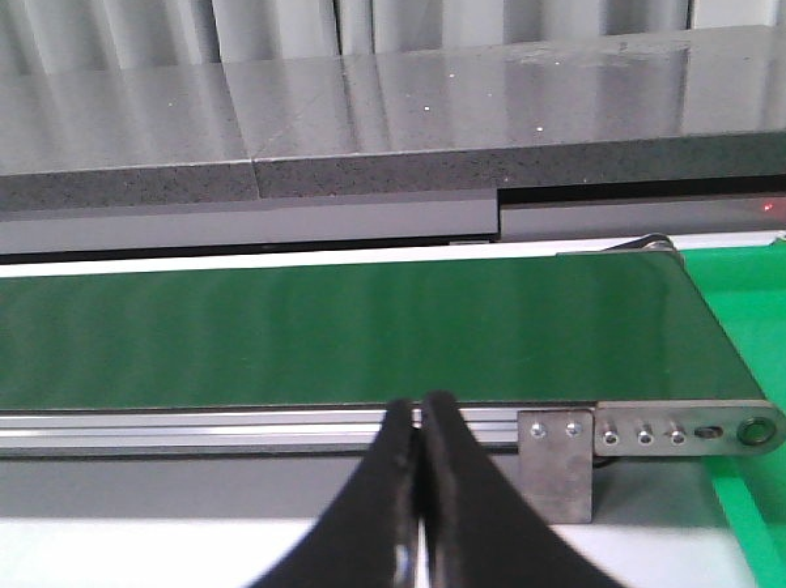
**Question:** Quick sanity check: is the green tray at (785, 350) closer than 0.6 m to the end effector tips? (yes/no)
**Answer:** yes

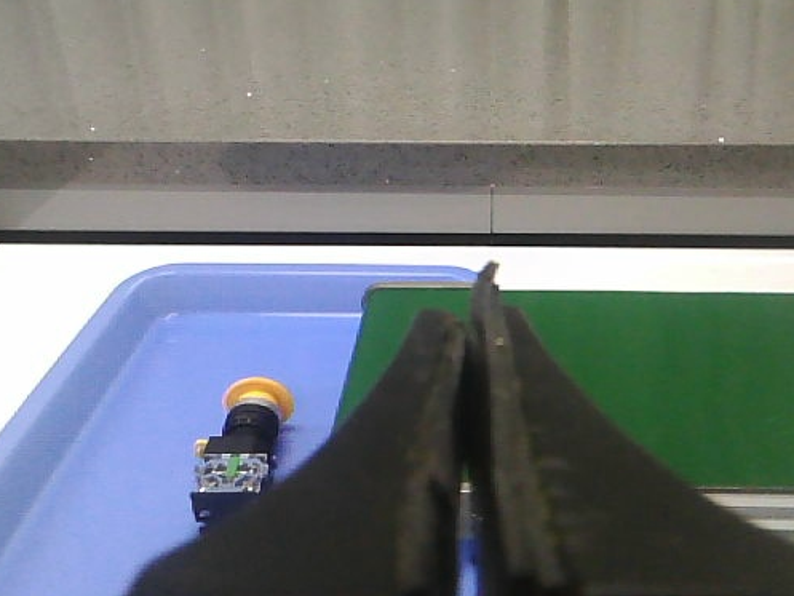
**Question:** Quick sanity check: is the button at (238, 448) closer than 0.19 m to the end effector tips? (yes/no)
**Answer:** no

